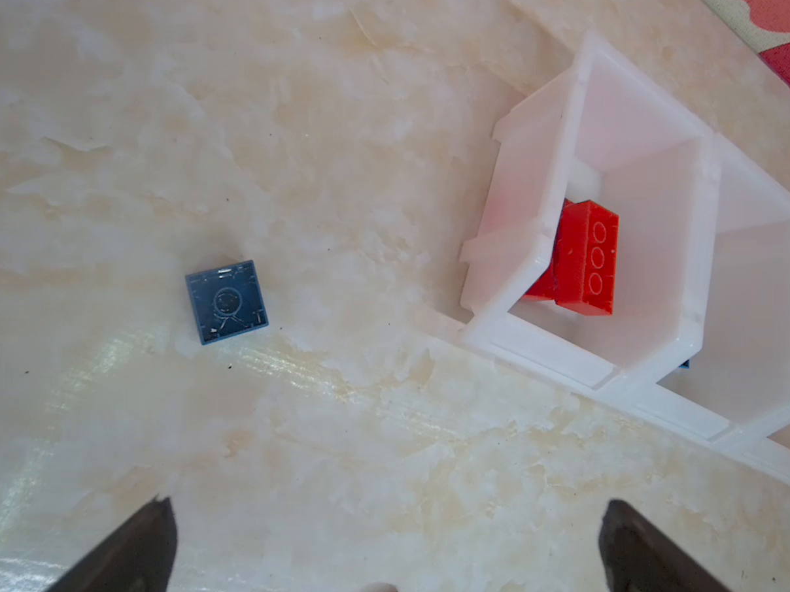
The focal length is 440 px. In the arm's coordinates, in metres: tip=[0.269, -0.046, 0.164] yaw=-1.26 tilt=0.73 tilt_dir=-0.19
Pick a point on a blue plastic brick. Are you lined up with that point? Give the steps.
Blue plastic brick: pixel (227, 302)
Where the gripper would land if it went straight down: (267, 418)
Offset right in the image: about -0.025 m
Offset up in the image: about 0.056 m
Image right, in the arm's axes = (cos(yaw), sin(yaw)) = (cos(-1.26), sin(-1.26)) = (0.306, -0.952)
Image up, in the arm's axes = (-sin(yaw), cos(yaw)) = (0.952, 0.306)
Move = offset right * image right + offset up * image up = -0.025 * (0.306, -0.952) + 0.056 * (0.952, 0.306) = (0.046, 0.041) m
Goal = tip + move = (0.269, -0.046) + (0.046, 0.041) = (0.315, -0.005) m
Length of the move = sqrt(0.046^2 + 0.041^2) = 0.062 m
Lined up (within 0.02 m)? 0.062 >= 0.02, so no
